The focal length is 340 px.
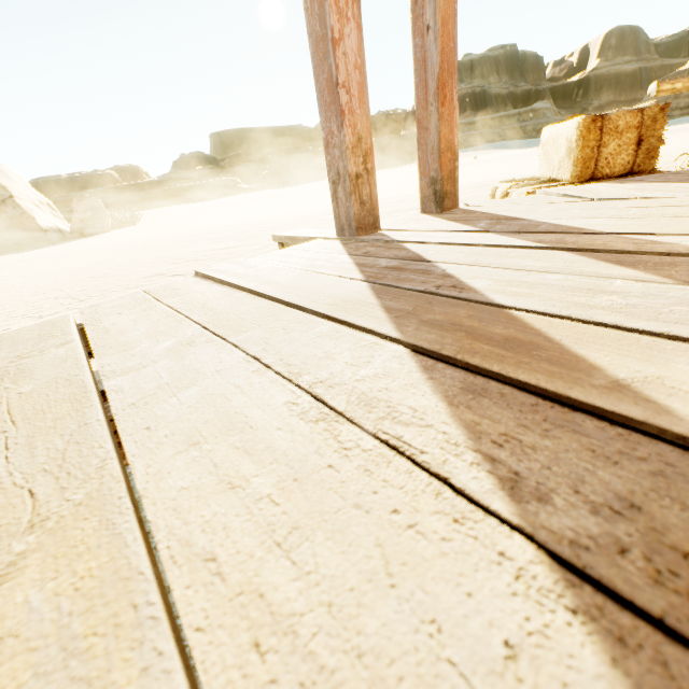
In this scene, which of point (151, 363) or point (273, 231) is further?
point (273, 231)

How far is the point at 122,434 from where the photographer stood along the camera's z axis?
1.72 ft

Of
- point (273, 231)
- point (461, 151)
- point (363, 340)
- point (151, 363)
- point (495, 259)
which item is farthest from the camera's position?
point (461, 151)

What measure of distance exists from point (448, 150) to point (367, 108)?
66cm

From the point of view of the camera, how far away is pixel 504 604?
10.0 inches

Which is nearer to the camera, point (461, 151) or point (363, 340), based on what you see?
point (363, 340)

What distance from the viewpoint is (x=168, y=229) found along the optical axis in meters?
11.4

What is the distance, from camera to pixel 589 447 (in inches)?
14.6

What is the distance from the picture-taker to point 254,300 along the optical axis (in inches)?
41.4

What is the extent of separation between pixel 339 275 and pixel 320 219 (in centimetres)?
645

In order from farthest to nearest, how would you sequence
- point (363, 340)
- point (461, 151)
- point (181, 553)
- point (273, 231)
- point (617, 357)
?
point (461, 151) > point (273, 231) > point (363, 340) > point (617, 357) > point (181, 553)

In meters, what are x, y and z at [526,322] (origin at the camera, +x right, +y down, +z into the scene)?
(0.35, -0.04, 0.66)

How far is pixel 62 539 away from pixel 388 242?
145cm

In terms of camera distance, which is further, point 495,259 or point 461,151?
point 461,151

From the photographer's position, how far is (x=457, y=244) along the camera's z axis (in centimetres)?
131

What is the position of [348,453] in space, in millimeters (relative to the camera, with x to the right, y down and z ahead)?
(5, 132, 416)

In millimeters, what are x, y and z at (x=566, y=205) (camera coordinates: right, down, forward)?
(1114, -699, 1727)

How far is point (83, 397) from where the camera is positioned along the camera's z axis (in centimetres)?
66

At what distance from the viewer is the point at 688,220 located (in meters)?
1.13

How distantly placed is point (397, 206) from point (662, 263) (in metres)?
6.85

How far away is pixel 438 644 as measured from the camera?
240 millimetres

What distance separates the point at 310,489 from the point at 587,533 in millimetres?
257

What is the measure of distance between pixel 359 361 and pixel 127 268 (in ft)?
18.2
